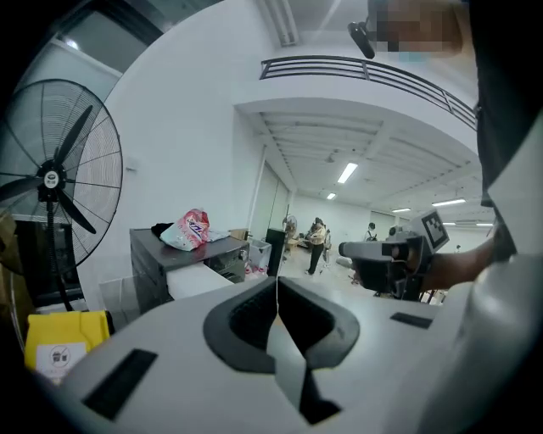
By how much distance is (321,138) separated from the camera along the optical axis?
2.059 metres

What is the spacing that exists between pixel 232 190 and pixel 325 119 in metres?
1.746

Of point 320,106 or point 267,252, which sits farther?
point 267,252

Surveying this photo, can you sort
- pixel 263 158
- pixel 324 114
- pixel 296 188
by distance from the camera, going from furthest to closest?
pixel 296 188 → pixel 263 158 → pixel 324 114

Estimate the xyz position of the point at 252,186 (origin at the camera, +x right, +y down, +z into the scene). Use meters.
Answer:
(-0.409, -0.549, 2.384)

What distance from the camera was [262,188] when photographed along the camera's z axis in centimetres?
322.8

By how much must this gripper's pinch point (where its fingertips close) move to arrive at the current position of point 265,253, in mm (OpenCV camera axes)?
(-156, 595, 1998)

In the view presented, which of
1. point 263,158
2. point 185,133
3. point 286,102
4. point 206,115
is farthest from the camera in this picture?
point 263,158

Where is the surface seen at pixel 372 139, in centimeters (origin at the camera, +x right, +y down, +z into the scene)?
(161.1, -124.6, 159.5)

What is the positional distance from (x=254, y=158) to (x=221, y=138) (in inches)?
36.90

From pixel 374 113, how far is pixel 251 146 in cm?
182.5

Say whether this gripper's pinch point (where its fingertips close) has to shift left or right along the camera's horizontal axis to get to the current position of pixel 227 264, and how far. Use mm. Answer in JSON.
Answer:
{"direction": "left", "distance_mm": 257}

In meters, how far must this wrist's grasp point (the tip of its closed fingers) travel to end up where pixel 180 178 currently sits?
1.311

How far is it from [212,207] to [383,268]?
1645 millimetres

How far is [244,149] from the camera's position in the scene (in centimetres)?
186.6

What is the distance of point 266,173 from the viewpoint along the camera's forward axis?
3.298 m

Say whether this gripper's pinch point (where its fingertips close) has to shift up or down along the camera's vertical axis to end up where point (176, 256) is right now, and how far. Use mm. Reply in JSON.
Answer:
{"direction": "down", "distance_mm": 112}

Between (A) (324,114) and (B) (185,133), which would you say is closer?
(B) (185,133)

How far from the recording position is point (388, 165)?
6.880 ft

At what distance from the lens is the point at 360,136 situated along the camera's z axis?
1671 millimetres

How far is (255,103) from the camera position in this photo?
127.9 centimetres

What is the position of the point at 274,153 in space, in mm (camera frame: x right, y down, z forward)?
(13, -1481, 2883)

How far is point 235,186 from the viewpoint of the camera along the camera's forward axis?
1.860 metres

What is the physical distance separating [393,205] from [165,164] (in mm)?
6488

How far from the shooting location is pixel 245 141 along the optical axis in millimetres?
1821

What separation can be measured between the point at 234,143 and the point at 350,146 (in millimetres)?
2047

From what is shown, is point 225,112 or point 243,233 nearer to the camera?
point 225,112
